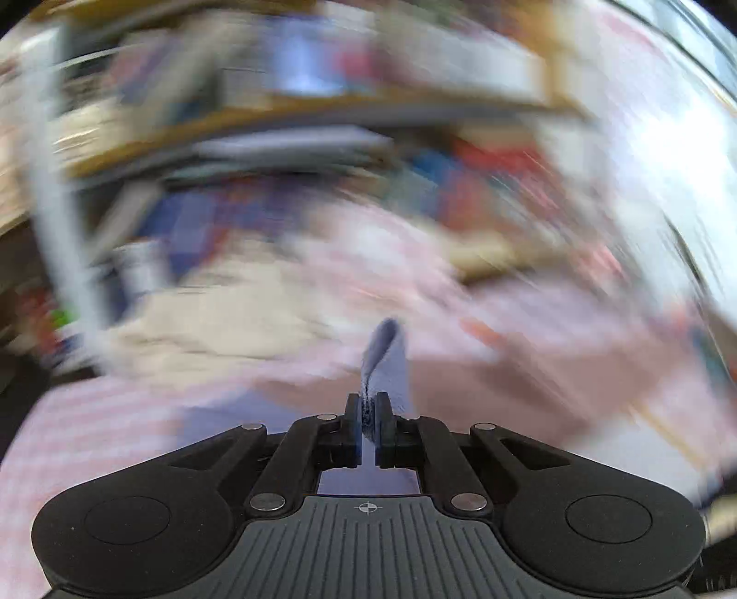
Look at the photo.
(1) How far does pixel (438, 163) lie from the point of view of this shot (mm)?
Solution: about 526 mm
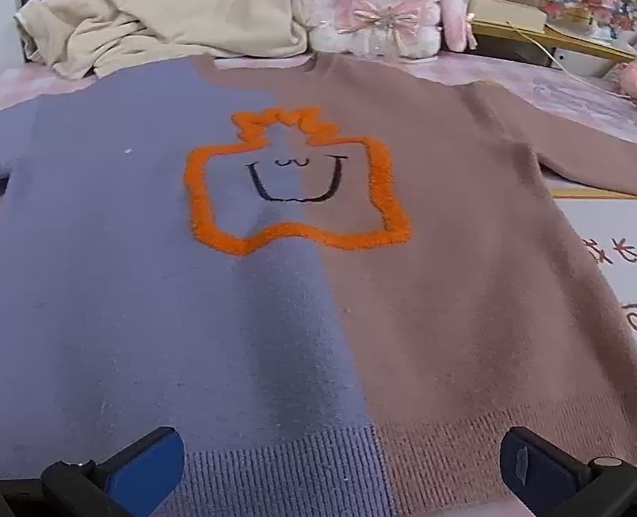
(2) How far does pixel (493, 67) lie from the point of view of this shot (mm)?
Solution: about 575 mm
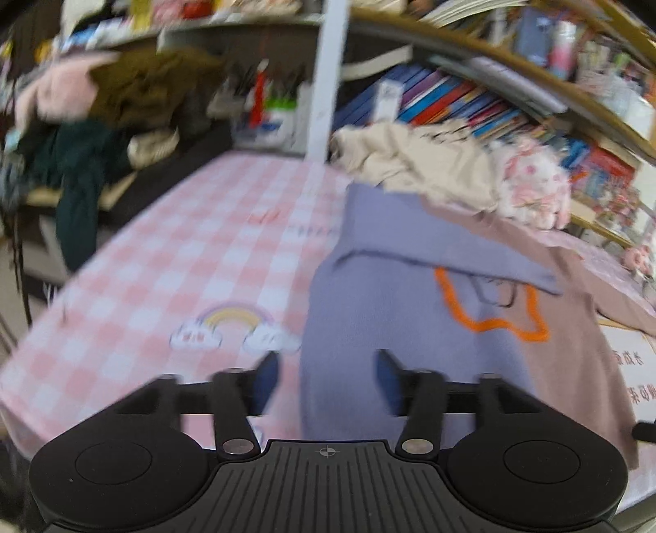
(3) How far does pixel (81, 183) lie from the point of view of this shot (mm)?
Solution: about 317 mm
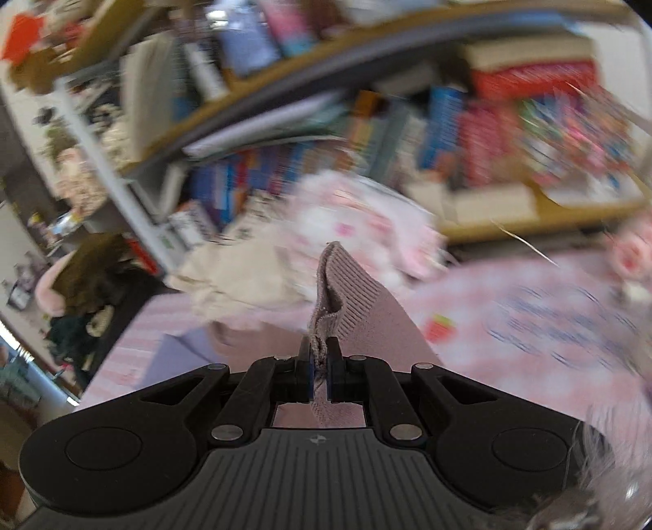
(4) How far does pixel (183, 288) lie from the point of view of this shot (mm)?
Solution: about 588 mm
